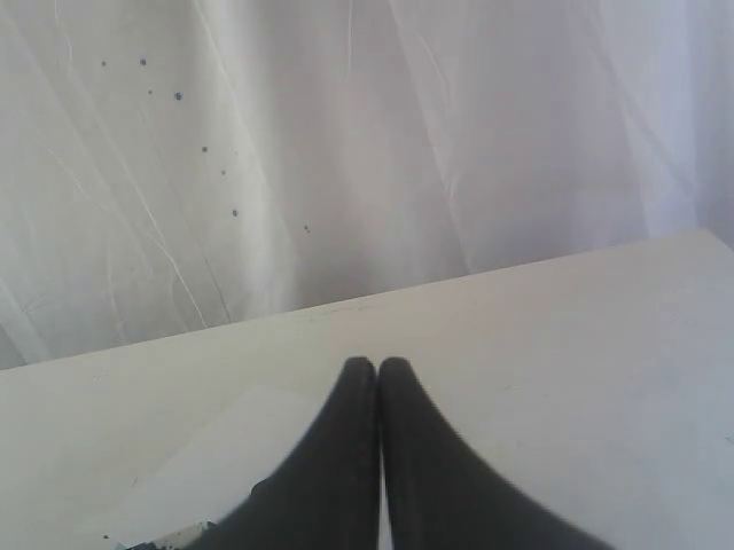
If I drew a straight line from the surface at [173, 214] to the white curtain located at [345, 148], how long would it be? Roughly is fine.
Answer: ~31 centimeters
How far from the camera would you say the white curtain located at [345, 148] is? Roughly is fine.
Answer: ~80 centimeters
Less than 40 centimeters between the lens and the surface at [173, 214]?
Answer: Nope
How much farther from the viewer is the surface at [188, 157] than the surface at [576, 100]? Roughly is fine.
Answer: ~12 centimeters
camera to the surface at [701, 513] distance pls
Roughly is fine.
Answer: ~37 centimeters
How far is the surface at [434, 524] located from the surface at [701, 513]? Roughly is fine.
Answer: ~40 centimeters
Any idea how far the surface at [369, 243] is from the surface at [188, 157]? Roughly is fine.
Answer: ~30 centimeters
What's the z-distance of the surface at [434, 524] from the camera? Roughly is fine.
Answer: ~6 centimeters
